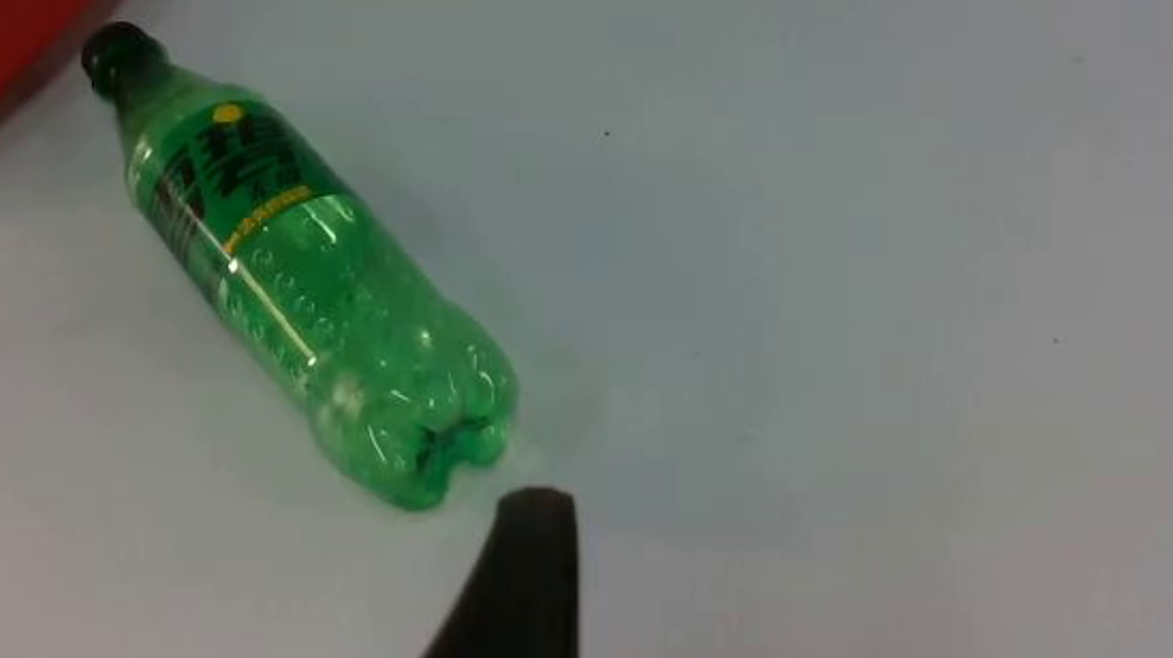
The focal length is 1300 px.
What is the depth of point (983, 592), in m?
0.401
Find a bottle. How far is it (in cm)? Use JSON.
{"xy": [404, 387], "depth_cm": 40.8}
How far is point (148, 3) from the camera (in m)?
0.595
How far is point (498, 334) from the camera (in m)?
0.471
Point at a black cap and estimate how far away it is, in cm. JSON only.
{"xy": [120, 45], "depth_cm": 52.1}
